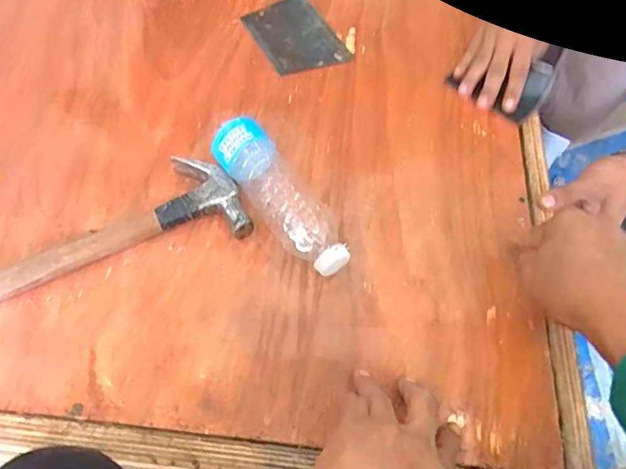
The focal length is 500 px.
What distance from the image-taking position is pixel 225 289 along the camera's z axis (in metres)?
0.459

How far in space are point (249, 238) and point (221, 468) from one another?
0.207 m

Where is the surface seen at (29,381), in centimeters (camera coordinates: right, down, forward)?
(-23.7, 12.3, 41.0)

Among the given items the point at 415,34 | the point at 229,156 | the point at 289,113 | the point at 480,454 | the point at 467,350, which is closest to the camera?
the point at 480,454

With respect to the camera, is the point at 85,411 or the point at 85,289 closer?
the point at 85,411

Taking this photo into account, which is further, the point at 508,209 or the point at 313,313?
the point at 508,209

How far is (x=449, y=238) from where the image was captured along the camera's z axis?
0.496 m

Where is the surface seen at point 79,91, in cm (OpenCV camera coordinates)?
(-26.9, -16.5, 58.0)

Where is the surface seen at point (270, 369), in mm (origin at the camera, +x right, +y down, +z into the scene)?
(-36, 115, 422)

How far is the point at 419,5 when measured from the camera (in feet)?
2.219

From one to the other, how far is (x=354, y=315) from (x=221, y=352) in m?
0.122

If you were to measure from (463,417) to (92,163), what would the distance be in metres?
0.433

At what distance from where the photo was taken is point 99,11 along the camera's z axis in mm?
648

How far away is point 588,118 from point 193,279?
1.691ft

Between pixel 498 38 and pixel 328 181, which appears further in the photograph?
pixel 498 38

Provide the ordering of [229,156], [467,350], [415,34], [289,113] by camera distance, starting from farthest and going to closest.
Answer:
[415,34] → [289,113] → [229,156] → [467,350]

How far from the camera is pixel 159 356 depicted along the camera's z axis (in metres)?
0.425

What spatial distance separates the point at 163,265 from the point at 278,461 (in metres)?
0.205

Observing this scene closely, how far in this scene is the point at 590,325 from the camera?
330mm

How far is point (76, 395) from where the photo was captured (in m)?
0.407

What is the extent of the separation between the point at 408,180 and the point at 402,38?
225mm

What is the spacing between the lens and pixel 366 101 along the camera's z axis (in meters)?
0.586

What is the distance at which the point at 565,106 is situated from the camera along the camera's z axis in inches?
25.50
